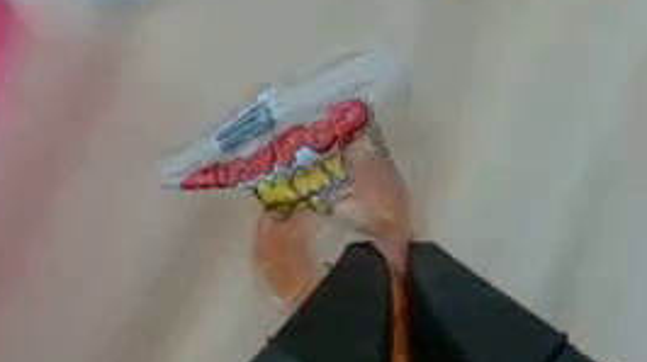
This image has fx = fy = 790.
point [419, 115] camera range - 278 mm
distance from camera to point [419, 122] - 277 mm
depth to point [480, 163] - 269 mm
